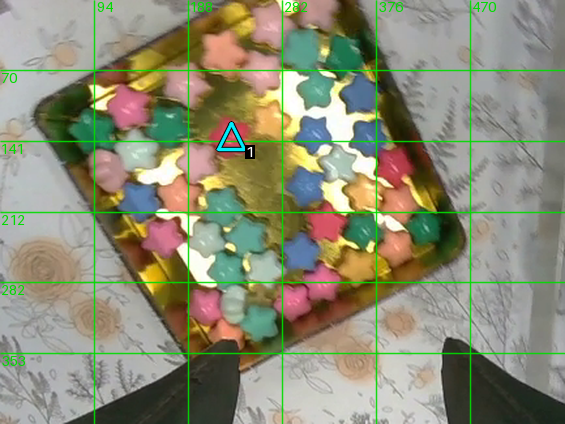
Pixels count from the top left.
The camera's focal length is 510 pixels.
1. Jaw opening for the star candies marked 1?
0.9 inches
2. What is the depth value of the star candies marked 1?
11.5 inches
